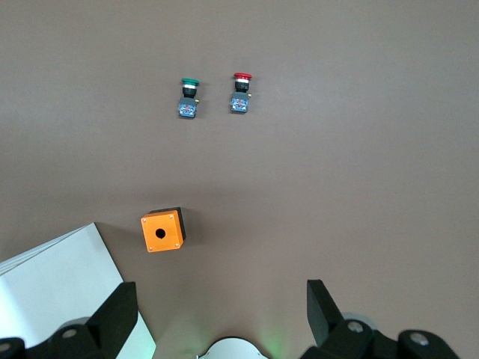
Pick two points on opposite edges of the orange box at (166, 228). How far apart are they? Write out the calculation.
Physical size ≈ 8.5 cm
Opposite edges: (144, 233), (183, 226)
Size in pixels = √((183 - 144)² + (233 - 226)²) = 40 px
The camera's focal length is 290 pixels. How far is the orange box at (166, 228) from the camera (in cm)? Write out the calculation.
Depth = focal length · physical size / size in pixels = 290 · 8.5 / 40 = 61.6 cm
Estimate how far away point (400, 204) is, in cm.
65.2
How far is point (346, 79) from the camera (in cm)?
61.3
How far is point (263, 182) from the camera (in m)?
0.65
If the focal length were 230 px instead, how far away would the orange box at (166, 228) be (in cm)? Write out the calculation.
Depth = focal length · physical size / size in pixels = 230 · 8.5 / 40 = 48.9 cm
